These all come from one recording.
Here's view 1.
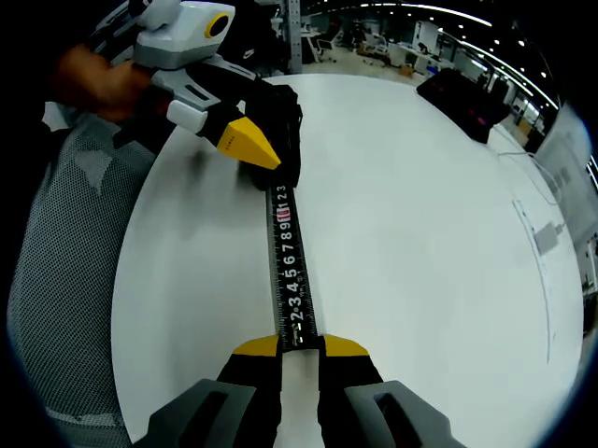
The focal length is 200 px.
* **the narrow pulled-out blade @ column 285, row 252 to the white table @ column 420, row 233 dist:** 127 mm
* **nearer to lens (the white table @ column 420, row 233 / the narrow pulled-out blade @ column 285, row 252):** the narrow pulled-out blade
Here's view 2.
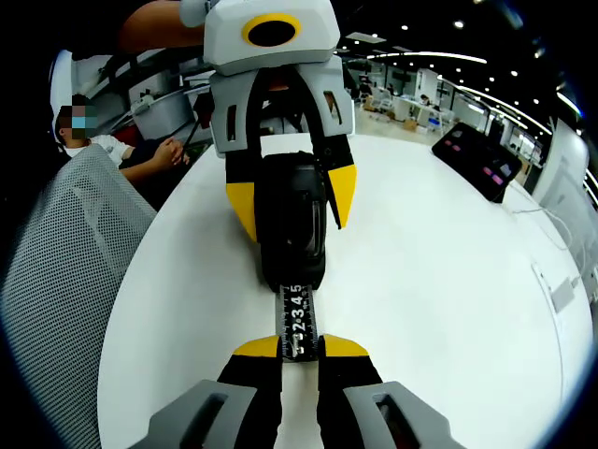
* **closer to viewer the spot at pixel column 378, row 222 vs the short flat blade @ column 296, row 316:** the short flat blade @ column 296, row 316
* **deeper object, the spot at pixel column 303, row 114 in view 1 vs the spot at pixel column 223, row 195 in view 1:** the spot at pixel column 303, row 114 in view 1
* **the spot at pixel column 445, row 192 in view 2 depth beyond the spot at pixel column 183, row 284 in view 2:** 97 mm
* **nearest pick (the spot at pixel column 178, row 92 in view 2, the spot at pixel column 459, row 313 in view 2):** the spot at pixel column 459, row 313 in view 2
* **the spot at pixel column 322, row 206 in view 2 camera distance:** 116 mm
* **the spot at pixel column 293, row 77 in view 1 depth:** 362 mm
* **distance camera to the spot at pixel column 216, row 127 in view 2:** 113 mm
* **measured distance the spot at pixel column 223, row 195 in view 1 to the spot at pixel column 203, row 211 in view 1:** 26 mm
